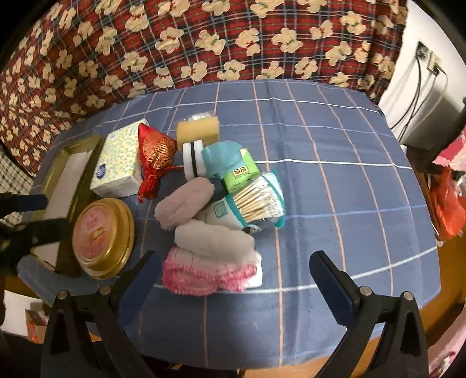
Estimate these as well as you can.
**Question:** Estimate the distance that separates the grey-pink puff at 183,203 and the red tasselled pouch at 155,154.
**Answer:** 4.4 inches

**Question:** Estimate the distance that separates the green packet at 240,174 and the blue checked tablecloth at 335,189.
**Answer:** 5.8 inches

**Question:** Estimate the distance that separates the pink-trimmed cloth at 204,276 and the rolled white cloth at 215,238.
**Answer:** 1.7 inches

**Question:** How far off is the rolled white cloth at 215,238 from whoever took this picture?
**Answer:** 6.2 inches

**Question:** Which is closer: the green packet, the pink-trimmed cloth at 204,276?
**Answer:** the pink-trimmed cloth

